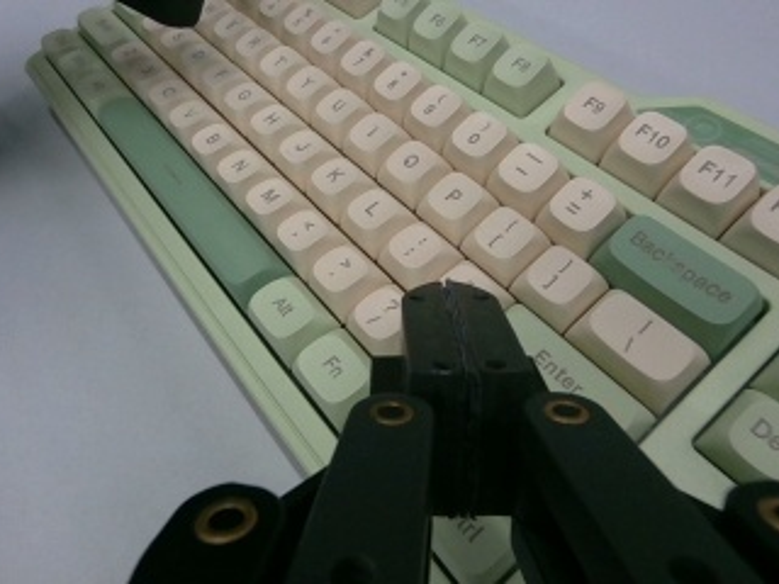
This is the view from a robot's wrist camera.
At what distance from the camera does the wide green key seen at <651, 264> appear (centimeters)? No need to be exact.
Answer: 13 cm
Can you estimate how wide the wide green key seen at <651, 264> actually is (centimeters)? No need to be exact.
Answer: 2 cm
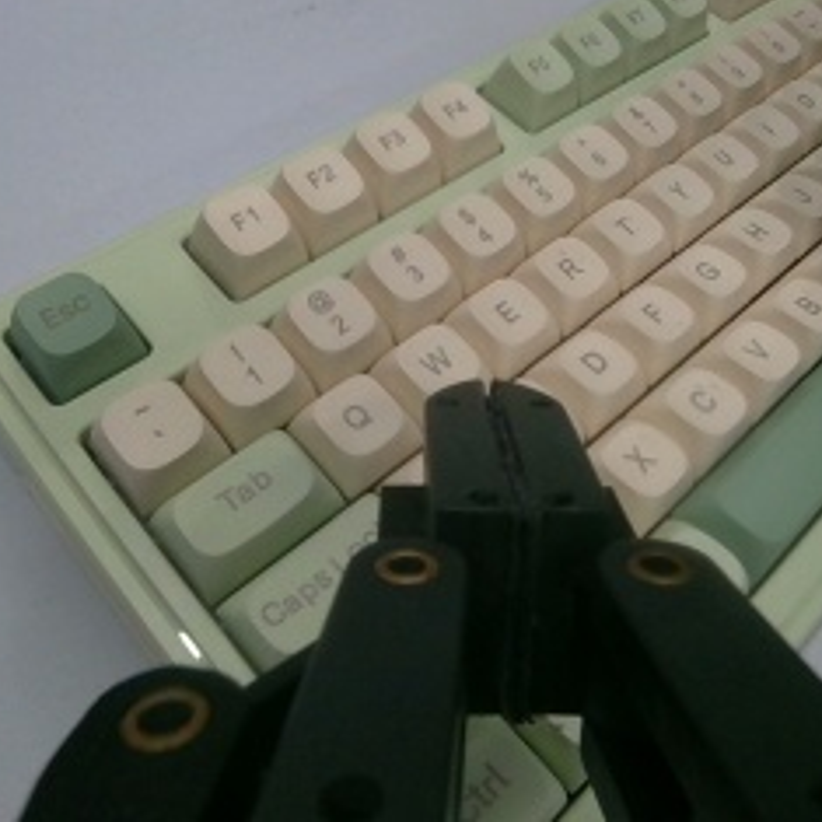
At what distance from the camera does the keyboard seen at <589, 229> appear (centimeters)? No need to be exact.
Answer: 16 cm
